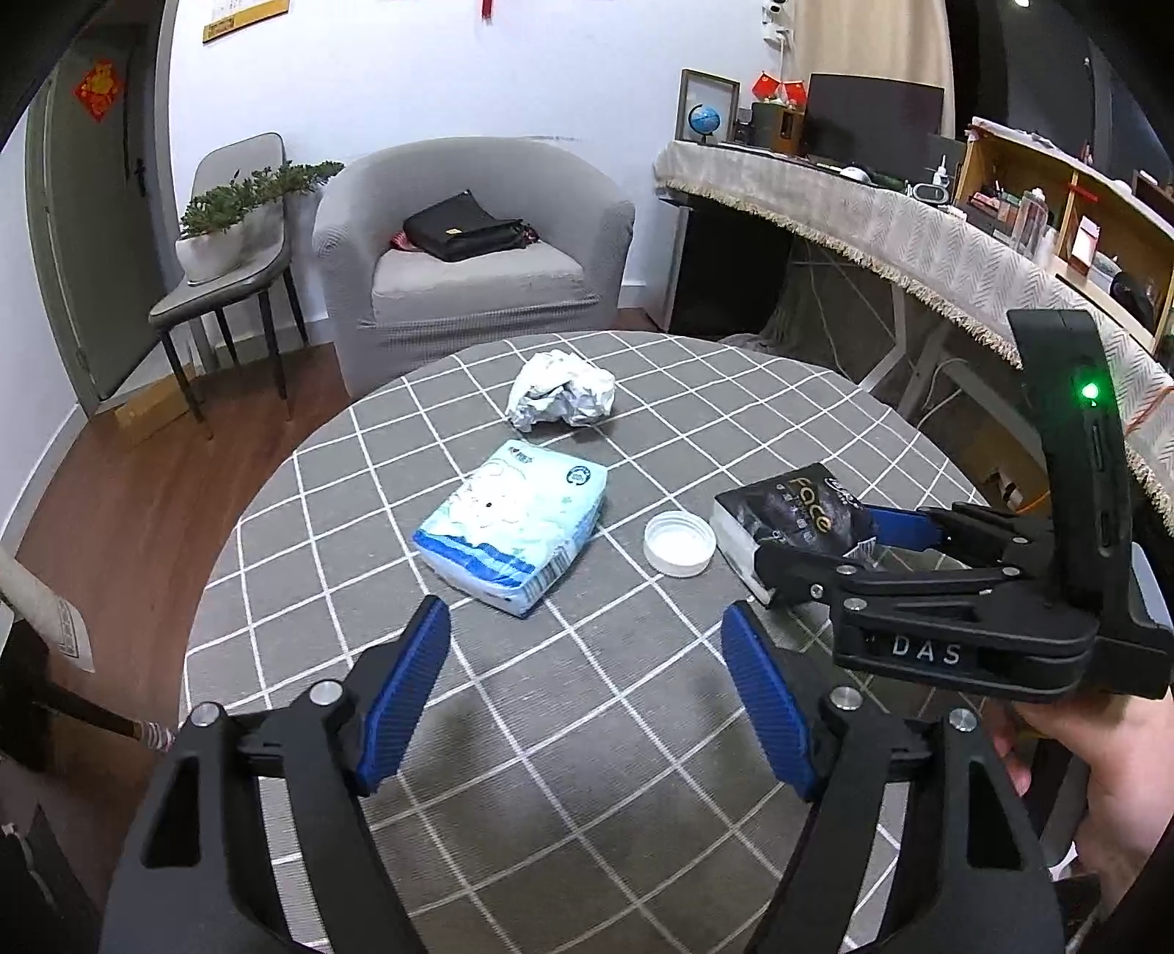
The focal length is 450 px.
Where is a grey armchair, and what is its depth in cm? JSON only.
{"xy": [401, 310], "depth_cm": 85.0}
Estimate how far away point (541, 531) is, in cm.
17.3
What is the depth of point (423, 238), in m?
1.000
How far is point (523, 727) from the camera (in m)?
0.137
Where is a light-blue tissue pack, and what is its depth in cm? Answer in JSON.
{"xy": [519, 521], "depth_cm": 17.8}
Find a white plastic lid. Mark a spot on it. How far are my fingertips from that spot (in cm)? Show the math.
Where the fingertips would meet: pixel (582, 603), depth: about 13.1 cm
White plastic lid: pixel (679, 541), depth: about 19.3 cm
Forward = object depth - fingertip depth = 19.3 - 13.1 = 6.2 cm
Right of the fingertips: about 4.2 cm
Down from the fingertips: about -1.0 cm
Straight-line distance = sqrt(forward^2 + right^2 + down^2) = sqrt(6.2^2 + 4.2^2 + (-1.0)^2) = 7.6 cm
